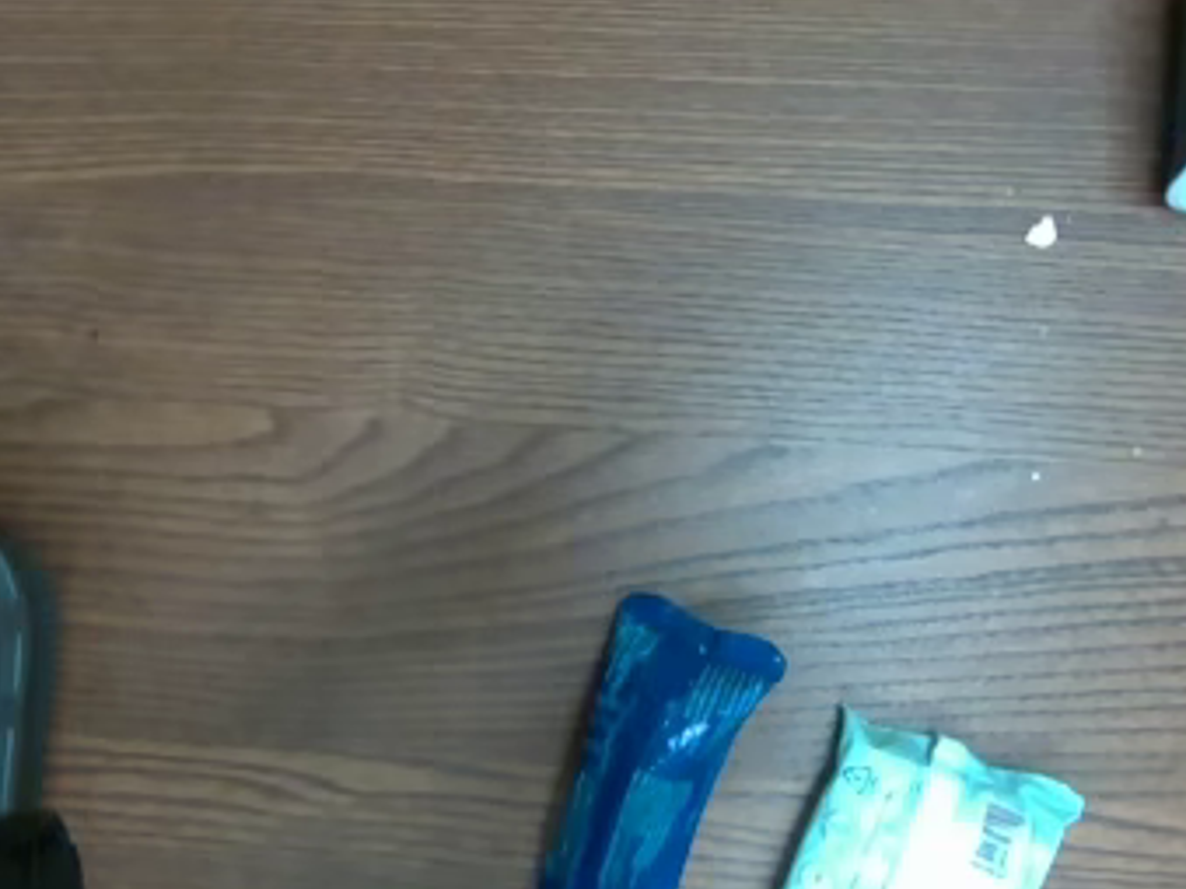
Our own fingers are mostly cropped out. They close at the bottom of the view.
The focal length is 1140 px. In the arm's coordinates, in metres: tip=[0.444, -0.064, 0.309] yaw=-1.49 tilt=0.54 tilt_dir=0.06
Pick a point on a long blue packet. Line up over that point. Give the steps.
Long blue packet: pixel (694, 677)
Spot straight below the gripper: (648, 649)
Gap right in the image ~ 0.015 m
Gap up in the image ~ -0.008 m
Image right, in the arm's axes = (cos(yaw), sin(yaw)) = (cos(-1.49), sin(-1.49)) = (0.081, -0.997)
Image up, in the arm's axes = (-sin(yaw), cos(yaw)) = (0.997, 0.081)
Move = gap right * image right + gap up * image up = 0.015 * (0.081, -0.997) + (-0.008) * (0.997, 0.081) = (-0.007, -0.016) m
Target = tip + move = (0.444, -0.064) + (-0.007, -0.016) = (0.437, -0.080) m
Distance to move = sqrt((-0.007)**2 + (-0.016)**2) = 0.017 m
Lined up before moving (within 0.02 m)? 0.017 < 0.02, so yes
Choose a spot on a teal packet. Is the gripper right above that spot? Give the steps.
Teal packet: pixel (932, 838)
Spot straight below the gripper: (648, 649)
Gap right in the image ~ 0.093 m
Gap up in the image ~ -0.060 m
Image right, in the arm's axes = (cos(yaw), sin(yaw)) = (cos(-1.49), sin(-1.49)) = (0.081, -0.997)
Image up, in the arm's axes = (-sin(yaw), cos(yaw)) = (0.997, 0.081)
Move = gap right * image right + gap up * image up = 0.093 * (0.081, -0.997) + (-0.060) * (0.997, 0.081) = (-0.052, -0.098) m
Target = tip + move = (0.444, -0.064) + (-0.052, -0.098) = (0.392, -0.162) m
Distance to move = sqrt((-0.052)**2 + (-0.098)**2) = 0.111 m
Lined up (within 0.02 m)? 0.111 >= 0.02, so no
